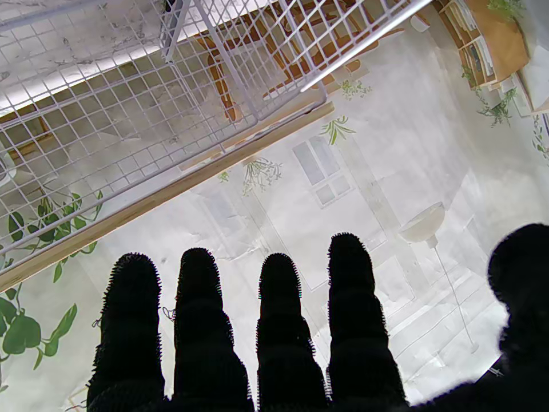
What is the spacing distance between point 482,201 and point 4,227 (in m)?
1.091

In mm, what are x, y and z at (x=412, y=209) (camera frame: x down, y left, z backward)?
(8, -334, -747)

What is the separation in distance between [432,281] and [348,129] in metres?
0.426

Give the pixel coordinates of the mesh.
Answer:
(70,132)

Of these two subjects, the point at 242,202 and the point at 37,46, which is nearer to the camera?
the point at 37,46

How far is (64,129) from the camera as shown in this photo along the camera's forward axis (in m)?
0.613

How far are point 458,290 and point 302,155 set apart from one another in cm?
52.8

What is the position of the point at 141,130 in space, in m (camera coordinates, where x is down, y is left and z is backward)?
(-0.151, 0.267, -0.640)

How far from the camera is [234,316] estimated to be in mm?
657

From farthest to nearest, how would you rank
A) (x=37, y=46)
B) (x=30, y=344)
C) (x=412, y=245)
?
1. (x=412, y=245)
2. (x=30, y=344)
3. (x=37, y=46)

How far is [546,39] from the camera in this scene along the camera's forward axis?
93.6 cm

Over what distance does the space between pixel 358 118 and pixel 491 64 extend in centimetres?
48.1

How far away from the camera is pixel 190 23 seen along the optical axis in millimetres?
421

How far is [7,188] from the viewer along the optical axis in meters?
0.602

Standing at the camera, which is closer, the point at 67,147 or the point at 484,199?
the point at 67,147

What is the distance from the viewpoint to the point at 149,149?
63.9 cm

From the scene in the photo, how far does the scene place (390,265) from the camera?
729 mm

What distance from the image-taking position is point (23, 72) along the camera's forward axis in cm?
33.9
